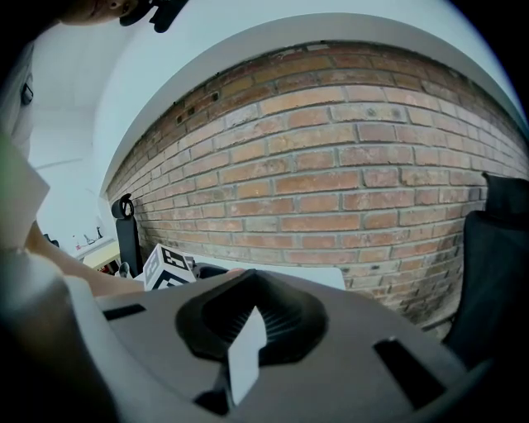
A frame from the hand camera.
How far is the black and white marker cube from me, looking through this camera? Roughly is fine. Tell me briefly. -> Depth: 15cm.
